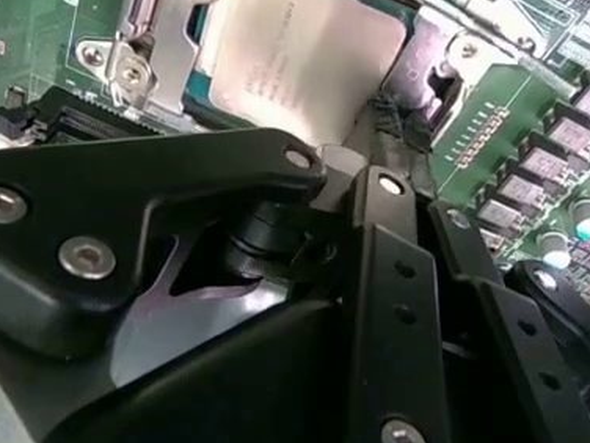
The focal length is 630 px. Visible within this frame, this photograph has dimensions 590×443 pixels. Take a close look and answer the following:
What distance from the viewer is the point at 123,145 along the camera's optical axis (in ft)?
0.311

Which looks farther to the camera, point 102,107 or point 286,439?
point 102,107

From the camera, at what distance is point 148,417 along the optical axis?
65 mm

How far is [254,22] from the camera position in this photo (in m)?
0.140

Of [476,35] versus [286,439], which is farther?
[476,35]

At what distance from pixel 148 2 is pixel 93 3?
1.9cm

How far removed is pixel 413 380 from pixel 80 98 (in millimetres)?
138

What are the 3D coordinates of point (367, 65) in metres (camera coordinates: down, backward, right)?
(-0.036, -0.142, 0.017)

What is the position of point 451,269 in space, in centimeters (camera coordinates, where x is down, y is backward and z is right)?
(0.8, -10.6, 2.7)

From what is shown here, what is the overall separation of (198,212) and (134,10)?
0.073 metres

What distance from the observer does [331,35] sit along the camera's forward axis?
0.137 m

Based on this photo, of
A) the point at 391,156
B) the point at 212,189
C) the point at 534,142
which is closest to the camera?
the point at 212,189

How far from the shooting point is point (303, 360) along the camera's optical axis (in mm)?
79

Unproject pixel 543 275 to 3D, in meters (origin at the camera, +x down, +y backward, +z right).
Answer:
(0.011, -0.120, 0.049)

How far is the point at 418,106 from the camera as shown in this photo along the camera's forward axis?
0.150 meters

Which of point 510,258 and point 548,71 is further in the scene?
point 510,258

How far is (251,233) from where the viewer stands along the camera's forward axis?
110 millimetres

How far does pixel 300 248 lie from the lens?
4.45 inches

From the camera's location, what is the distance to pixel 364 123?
0.147 meters

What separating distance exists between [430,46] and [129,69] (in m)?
0.075

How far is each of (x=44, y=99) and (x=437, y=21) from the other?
4.20 inches

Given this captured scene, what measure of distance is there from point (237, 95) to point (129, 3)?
0.033 m

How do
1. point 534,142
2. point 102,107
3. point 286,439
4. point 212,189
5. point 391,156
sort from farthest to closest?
point 102,107, point 534,142, point 391,156, point 212,189, point 286,439
